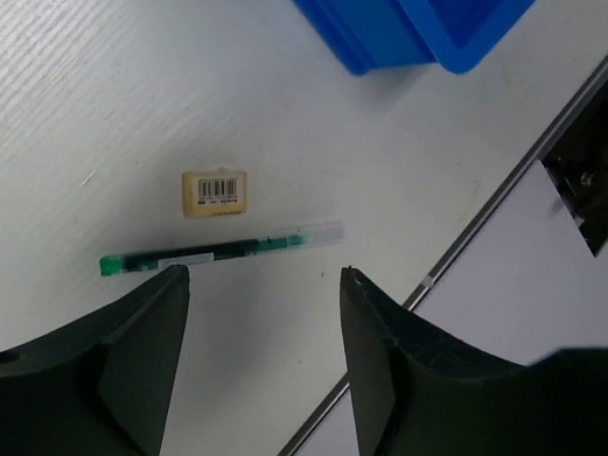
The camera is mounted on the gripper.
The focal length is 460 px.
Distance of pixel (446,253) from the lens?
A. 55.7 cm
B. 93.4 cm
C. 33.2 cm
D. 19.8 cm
C.
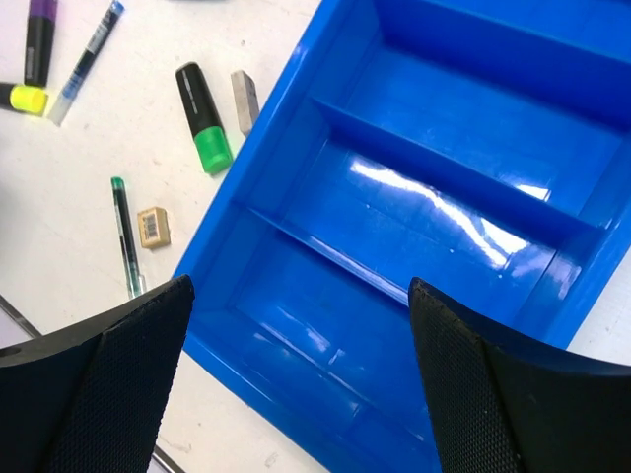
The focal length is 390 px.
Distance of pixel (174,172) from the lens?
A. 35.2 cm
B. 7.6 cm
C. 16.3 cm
A.
